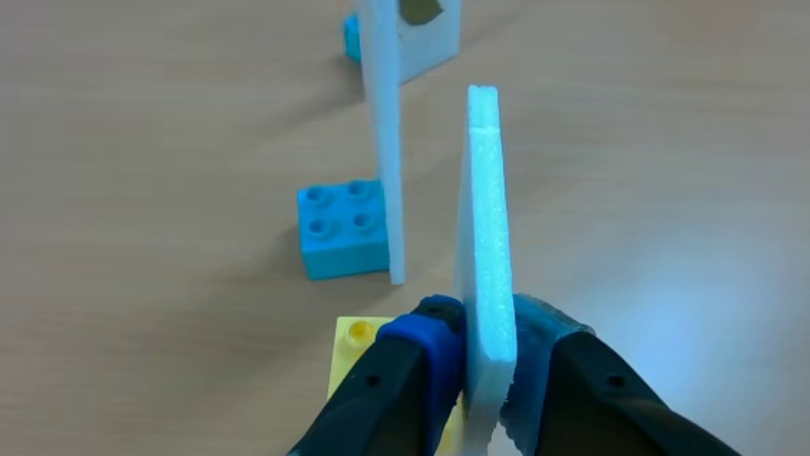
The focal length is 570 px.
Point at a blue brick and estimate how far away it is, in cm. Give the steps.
Location: (340, 217)
Edges: (337, 186), (348, 274)
Size in the image = sqrt((348 - 337)^2 + (274 - 186)^2) = 89 px
True size: about 3.3 cm
Distance = focal length * true size / size in the image = 570 * 3.3 / 89 = 21.1 cm
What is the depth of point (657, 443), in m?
0.070
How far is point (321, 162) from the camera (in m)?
0.252
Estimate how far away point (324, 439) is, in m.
0.073
